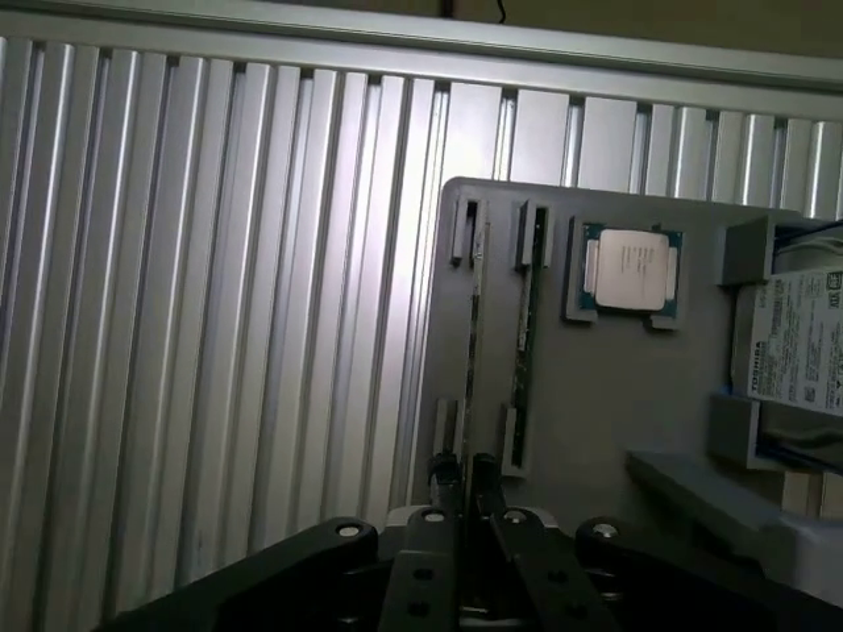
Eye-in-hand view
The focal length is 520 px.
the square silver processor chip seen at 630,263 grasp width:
1.9 in
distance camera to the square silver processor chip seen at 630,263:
10.8 in
